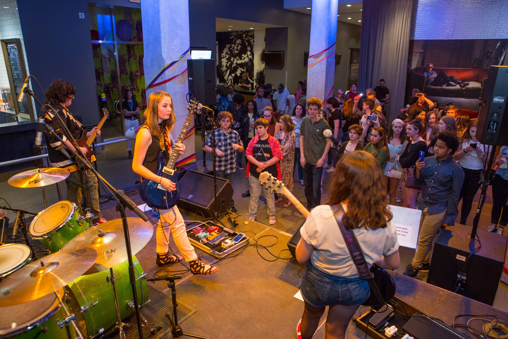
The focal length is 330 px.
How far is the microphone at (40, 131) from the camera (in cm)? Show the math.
Edge pixels: (41, 118), (37, 145)
Real span across the line of sight ~ 16.1 cm
Span in pixels = sqrt((41 - 37)**2 + (145 - 118)**2) = 27 px
Distance = focal length * real span / span in pixels = 330 * 16.1 / 27 = 196.8 cm
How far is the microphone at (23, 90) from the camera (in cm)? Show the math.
Edge pixels: (28, 75), (19, 102)
Real span across the line of sight ~ 20.3 cm
Span in pixels = sqrt((28 - 19)**2 + (102 - 75)**2) = 28 px
Distance = focal length * real span / span in pixels = 330 * 20.3 / 28 = 239.2 cm
